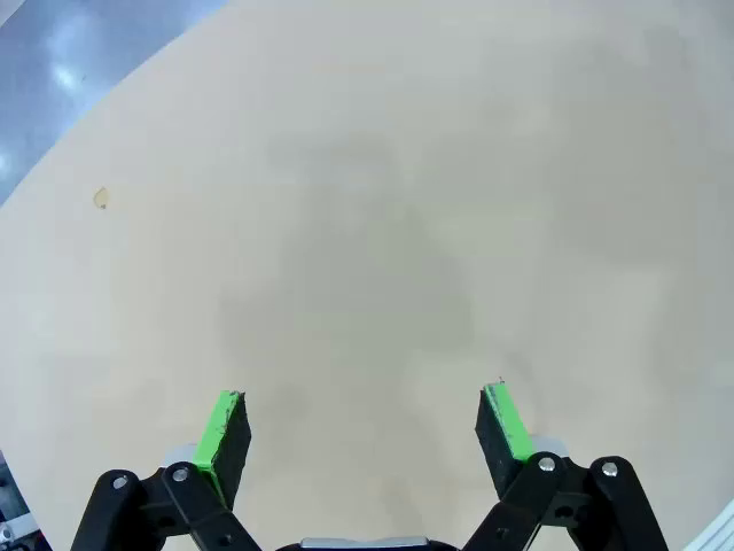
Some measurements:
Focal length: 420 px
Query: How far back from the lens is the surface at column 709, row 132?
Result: Around 24.4 cm
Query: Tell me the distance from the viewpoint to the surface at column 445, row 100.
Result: Around 26.7 cm
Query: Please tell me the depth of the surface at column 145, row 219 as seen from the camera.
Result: Around 27.9 cm
